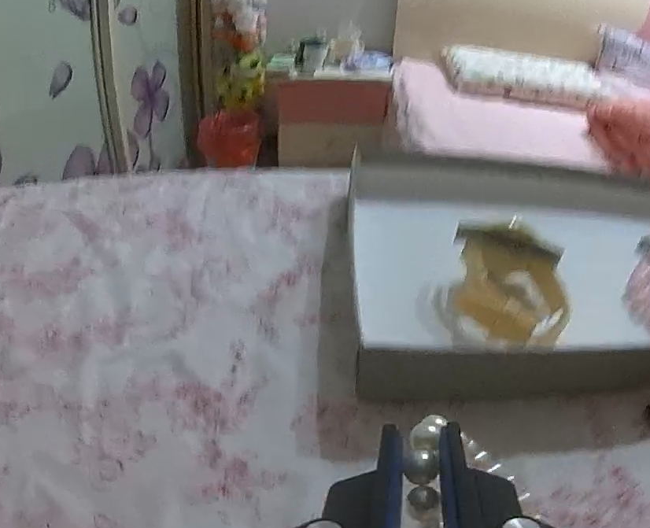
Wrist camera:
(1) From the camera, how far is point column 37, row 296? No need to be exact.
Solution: It's roughly 11 inches from the lens.
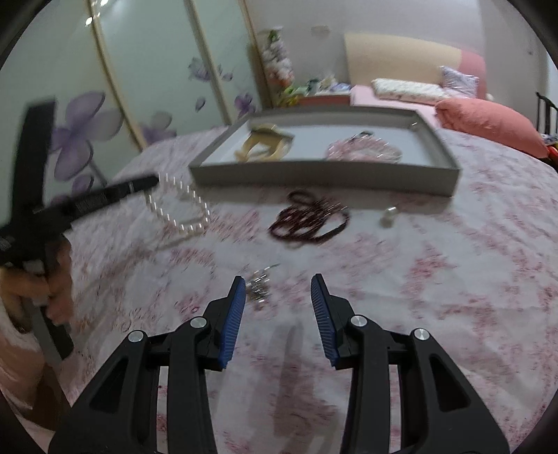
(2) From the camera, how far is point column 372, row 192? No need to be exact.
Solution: It's roughly 8 inches from the lens.
